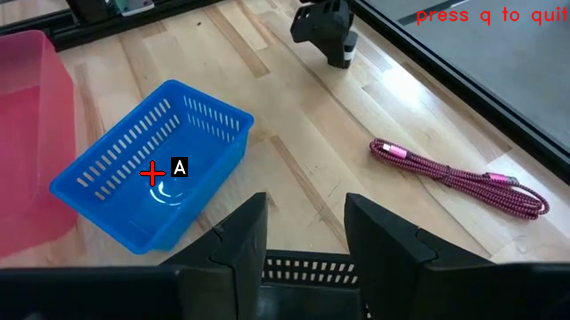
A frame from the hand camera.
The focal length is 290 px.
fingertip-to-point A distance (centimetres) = 25.2
